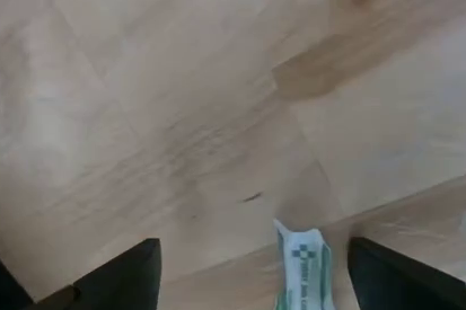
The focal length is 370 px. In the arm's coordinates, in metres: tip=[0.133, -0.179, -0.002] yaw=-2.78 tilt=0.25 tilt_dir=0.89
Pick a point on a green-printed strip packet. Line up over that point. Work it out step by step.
Green-printed strip packet: at (306, 307)
Going straight down, the gripper lands at: (256, 243)
Error right in the picture ≈ 0.017 m
Error up in the picture ≈ -0.017 m
Picture right, in the arm's axes = (cos(yaw), sin(yaw)) = (cos(-2.78), sin(-2.78)) = (-0.935, -0.354)
Picture up, in the arm's axes = (-sin(yaw), cos(yaw)) = (0.354, -0.935)
Move = error right * picture right + error up * picture up = 0.017 * (-0.935, -0.354) + (-0.017) * (0.354, -0.935) = (-0.022, 0.010) m
Target = tip + move = (0.133, -0.179) + (-0.022, 0.010) = (0.111, -0.169) m
Distance to move = sqrt((-0.022)^2 + 0.010^2) = 0.024 m
Already lined up (within 0.02 m)? 0.024 >= 0.02, so no
